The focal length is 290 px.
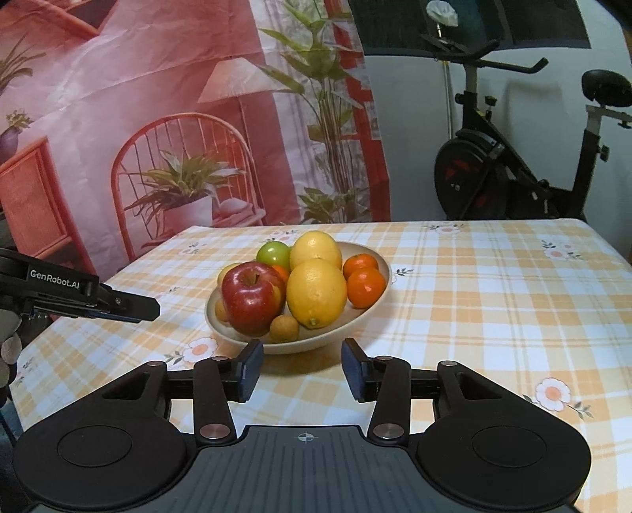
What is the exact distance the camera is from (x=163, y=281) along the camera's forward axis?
1.486 feet

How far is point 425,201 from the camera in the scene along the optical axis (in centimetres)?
146.8

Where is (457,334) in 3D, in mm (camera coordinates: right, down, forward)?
(127, 48, 216)

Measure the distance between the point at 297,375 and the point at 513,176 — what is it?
1192 millimetres

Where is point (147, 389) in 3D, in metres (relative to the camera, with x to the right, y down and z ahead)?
(-0.044, 0.033, 0.071)

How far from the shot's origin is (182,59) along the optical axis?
579mm

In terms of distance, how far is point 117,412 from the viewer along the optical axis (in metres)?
0.056

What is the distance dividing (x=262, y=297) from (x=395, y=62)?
59.06 inches

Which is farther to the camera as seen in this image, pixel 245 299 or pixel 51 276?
pixel 245 299

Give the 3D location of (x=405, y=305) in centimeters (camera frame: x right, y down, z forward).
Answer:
(9.7, 2.8, 26.8)

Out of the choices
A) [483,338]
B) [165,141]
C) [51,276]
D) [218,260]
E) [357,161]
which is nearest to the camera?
[51,276]

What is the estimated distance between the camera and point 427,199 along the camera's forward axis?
146.5 centimetres

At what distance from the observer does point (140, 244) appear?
71.4 cm

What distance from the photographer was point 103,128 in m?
0.552

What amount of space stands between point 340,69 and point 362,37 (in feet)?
2.317

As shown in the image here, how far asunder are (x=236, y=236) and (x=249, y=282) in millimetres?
337

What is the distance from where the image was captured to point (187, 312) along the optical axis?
1.141 ft

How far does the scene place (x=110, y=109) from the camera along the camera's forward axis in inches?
21.30

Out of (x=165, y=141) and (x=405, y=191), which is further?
(x=405, y=191)

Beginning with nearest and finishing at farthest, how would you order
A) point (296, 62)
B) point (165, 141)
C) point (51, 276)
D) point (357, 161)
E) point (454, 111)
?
point (51, 276), point (165, 141), point (296, 62), point (357, 161), point (454, 111)

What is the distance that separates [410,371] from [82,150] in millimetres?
826

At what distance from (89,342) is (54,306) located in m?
0.202

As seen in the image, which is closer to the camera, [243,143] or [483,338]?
[483,338]
